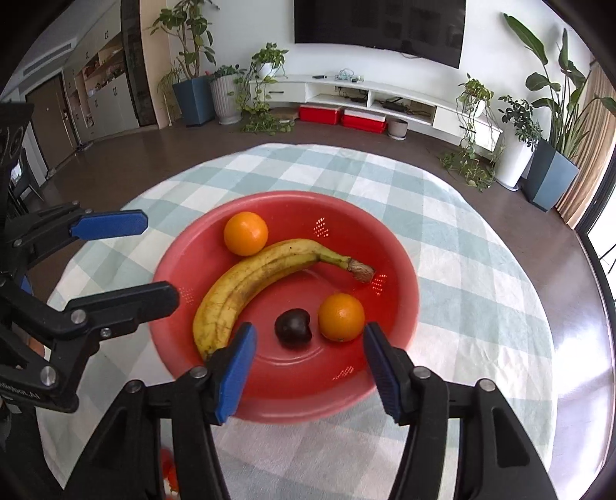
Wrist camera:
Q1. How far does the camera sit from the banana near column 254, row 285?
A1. about 19 cm

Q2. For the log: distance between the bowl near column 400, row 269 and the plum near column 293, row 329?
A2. about 9 cm

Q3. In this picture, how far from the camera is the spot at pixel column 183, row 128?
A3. about 197 cm

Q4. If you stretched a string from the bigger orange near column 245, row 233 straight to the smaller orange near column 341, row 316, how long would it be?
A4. about 10 cm

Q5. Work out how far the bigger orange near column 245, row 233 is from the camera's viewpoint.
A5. about 19 cm

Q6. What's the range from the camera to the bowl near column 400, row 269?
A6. about 16 cm

